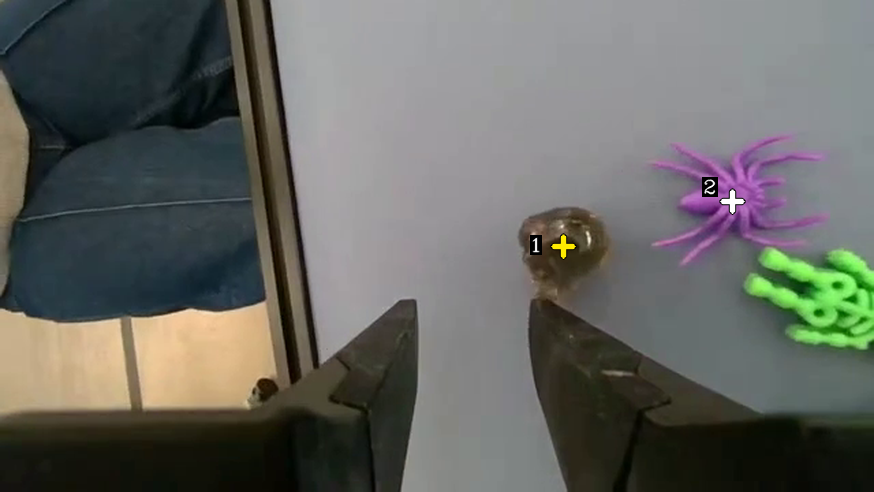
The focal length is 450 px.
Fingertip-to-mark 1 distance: 3 cm.
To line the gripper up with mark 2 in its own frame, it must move 3 cm up.
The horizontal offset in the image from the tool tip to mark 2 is 6 cm to the right.
